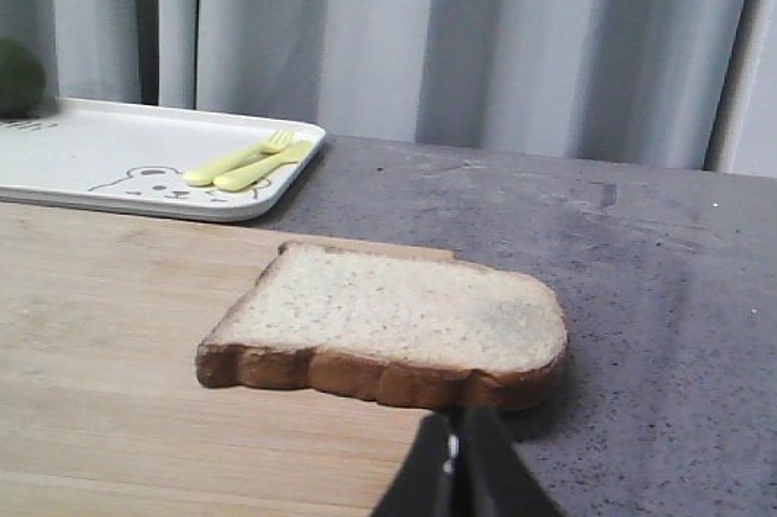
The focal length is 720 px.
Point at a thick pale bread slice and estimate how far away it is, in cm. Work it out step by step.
Position in the image: (392, 329)
Endpoints: (229, 312), (566, 347)
Size in the image = √((566 − 229)² + (347 − 312)²) = 339 px
Physical size ≈ 13.5 cm
Depth = focal length × physical size ÷ size in the image = 720 × 13.5 ÷ 339 = 28.7 cm
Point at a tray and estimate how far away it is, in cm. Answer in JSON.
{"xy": [110, 156], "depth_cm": 56.6}
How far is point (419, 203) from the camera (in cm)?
54.8
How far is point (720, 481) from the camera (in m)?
0.270
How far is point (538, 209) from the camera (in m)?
0.565
